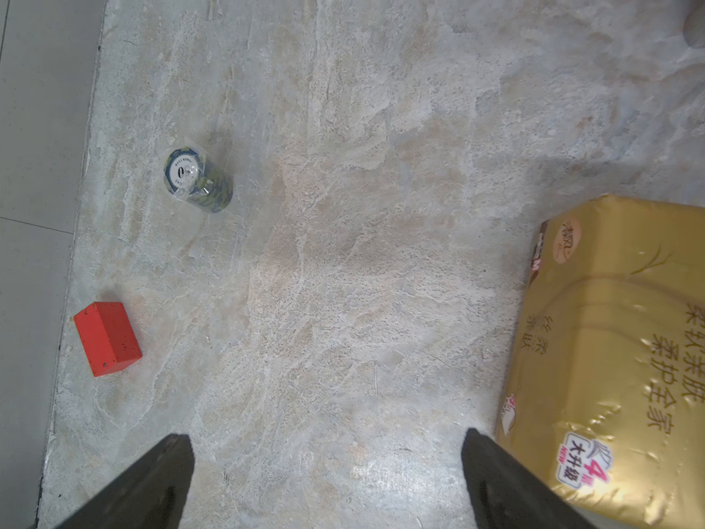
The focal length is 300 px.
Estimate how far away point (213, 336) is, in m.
0.271
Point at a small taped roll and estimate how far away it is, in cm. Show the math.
Position in the image: (197, 181)
Endpoints: (185, 200), (211, 161)
Apparent size = sqrt((211 - 185)**2 + (200 - 161)**2) = 47 px
Actual size ~ 3.6 cm
Depth = focal length * actual size / apparent size = 300 * 3.6 / 47 = 23.0 cm
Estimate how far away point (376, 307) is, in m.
0.243
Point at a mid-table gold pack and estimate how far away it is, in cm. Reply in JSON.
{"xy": [631, 366], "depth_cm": 14.4}
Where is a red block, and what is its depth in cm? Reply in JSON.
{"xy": [107, 338], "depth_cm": 26.0}
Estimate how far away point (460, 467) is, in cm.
22.2
